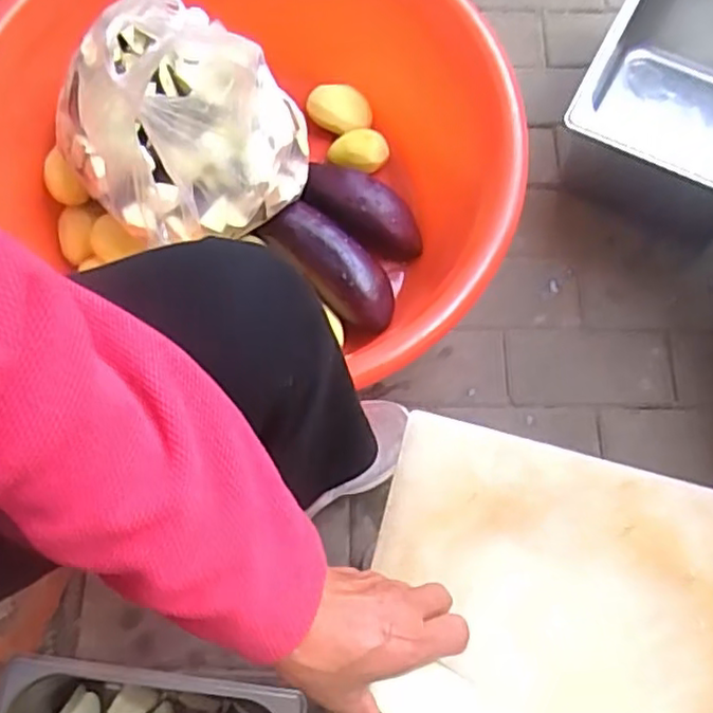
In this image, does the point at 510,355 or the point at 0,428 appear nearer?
the point at 0,428

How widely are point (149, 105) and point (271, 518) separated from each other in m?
0.449

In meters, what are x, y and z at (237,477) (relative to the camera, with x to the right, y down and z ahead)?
(-0.061, 0.062, 0.347)

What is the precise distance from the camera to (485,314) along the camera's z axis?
35.32 inches

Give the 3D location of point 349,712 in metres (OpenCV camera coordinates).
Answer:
(-0.005, 0.213, 0.411)

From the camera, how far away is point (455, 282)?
0.685 m

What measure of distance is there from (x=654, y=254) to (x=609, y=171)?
120 mm

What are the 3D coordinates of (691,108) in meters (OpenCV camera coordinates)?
(0.464, -0.345, 1.041)

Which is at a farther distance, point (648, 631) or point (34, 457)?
point (648, 631)

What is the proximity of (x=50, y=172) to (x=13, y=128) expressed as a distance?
61mm

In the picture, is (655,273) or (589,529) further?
(655,273)

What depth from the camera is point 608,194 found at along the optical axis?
37.11 inches

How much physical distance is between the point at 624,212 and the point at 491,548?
59.7 cm

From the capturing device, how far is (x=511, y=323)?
90.3cm

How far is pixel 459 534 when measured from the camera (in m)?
0.503

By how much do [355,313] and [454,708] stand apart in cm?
47.2

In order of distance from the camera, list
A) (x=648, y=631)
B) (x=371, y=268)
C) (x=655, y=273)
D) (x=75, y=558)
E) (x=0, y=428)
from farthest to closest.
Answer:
(x=655, y=273) → (x=371, y=268) → (x=648, y=631) → (x=75, y=558) → (x=0, y=428)

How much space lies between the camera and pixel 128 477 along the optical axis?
30.0 centimetres

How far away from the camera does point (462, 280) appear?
2.239 feet

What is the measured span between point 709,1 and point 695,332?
0.445 m

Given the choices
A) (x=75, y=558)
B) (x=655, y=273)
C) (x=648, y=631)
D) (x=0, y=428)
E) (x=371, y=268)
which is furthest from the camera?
(x=655, y=273)

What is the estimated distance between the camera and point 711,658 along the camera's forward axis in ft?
1.591

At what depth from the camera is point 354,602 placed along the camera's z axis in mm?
401
